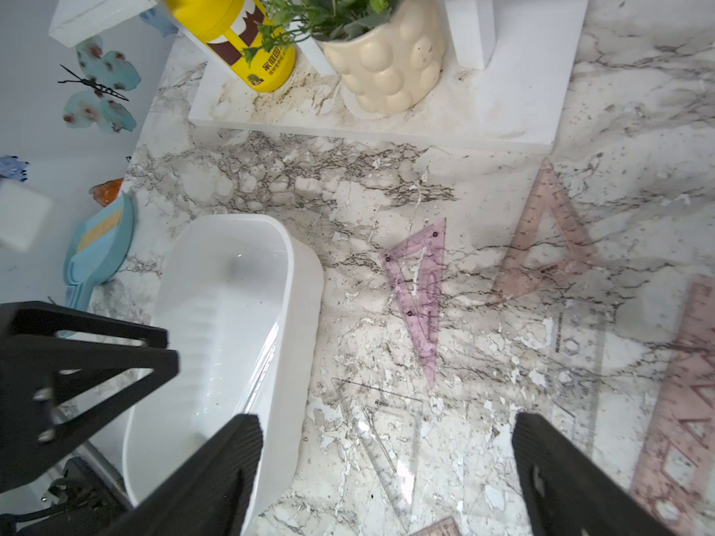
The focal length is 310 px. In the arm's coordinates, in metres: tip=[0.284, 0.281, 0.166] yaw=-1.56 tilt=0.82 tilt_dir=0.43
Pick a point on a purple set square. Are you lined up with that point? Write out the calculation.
Purple set square: pixel (420, 291)
Where the gripper would land if lowered straight down: (462, 386)
Gap right in the image ≈ -0.029 m
Gap up in the image ≈ 0.069 m
Image right, in the arm's axes = (cos(yaw), sin(yaw)) = (cos(-1.56), sin(-1.56)) = (0.011, -1.000)
Image up, in the arm's axes = (-sin(yaw), cos(yaw)) = (1.000, 0.011)
Move = gap right × image right + gap up × image up = -0.029 × (0.011, -1.000) + 0.069 × (1.000, 0.011) = (0.069, 0.030) m
Goal = tip + move = (0.284, 0.281) + (0.069, 0.030) = (0.353, 0.311) m
Length of the move = √(0.069² + 0.030²) = 0.075 m
Lined up (within 0.02 m)? 0.075 ≥ 0.02, so no
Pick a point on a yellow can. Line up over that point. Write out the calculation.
Yellow can: pixel (241, 31)
Where the gripper would land if lowered straight down: (462, 386)
Gap right in the image ≈ -0.176 m
Gap up in the image ≈ 0.302 m
Image right, in the arm's axes = (cos(yaw), sin(yaw)) = (cos(-1.56), sin(-1.56)) = (0.011, -1.000)
Image up, in the arm's axes = (-sin(yaw), cos(yaw)) = (1.000, 0.011)
Move = gap right × image right + gap up × image up = -0.176 × (0.011, -1.000) + 0.302 × (1.000, 0.011) = (0.300, 0.179) m
Goal = tip + move = (0.284, 0.281) + (0.300, 0.179) = (0.584, 0.460) m
Length of the move = √(0.300² + 0.179²) = 0.349 m
Lined up before moving (within 0.02 m)? 0.349 ≥ 0.02, so no
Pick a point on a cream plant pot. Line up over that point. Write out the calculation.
Cream plant pot: pixel (384, 69)
Where the gripper would land if lowered straight down: (462, 386)
Gap right in the image ≈ -0.034 m
Gap up in the image ≈ 0.222 m
Image right, in the arm's axes = (cos(yaw), sin(yaw)) = (cos(-1.56), sin(-1.56)) = (0.011, -1.000)
Image up, in the arm's axes = (-sin(yaw), cos(yaw)) = (1.000, 0.011)
Move = gap right × image right + gap up × image up = -0.034 × (0.011, -1.000) + 0.222 × (1.000, 0.011) = (0.222, 0.036) m
Goal = tip + move = (0.284, 0.281) + (0.222, 0.036) = (0.506, 0.317) m
Length of the move = √(0.222² + 0.036²) = 0.225 m
Lined up before moving (within 0.02 m)? 0.225 ≥ 0.02, so no
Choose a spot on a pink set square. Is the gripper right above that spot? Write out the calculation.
Pink set square: pixel (545, 244)
Where the gripper would land if lowered straight down: (462, 386)
Gap right in the image ≈ 0.069 m
Gap up in the image ≈ 0.097 m
Image right, in the arm's axes = (cos(yaw), sin(yaw)) = (cos(-1.56), sin(-1.56)) = (0.011, -1.000)
Image up, in the arm's axes = (-sin(yaw), cos(yaw)) = (1.000, 0.011)
Move = gap right × image right + gap up × image up = 0.069 × (0.011, -1.000) + 0.097 × (1.000, 0.011) = (0.098, -0.068) m
Goal = tip + move = (0.284, 0.281) + (0.098, -0.068) = (0.382, 0.213) m
Length of the move = √(0.098² + (-0.068)²) = 0.119 m
Lined up (within 0.02 m)? 0.119 ≥ 0.02, so no
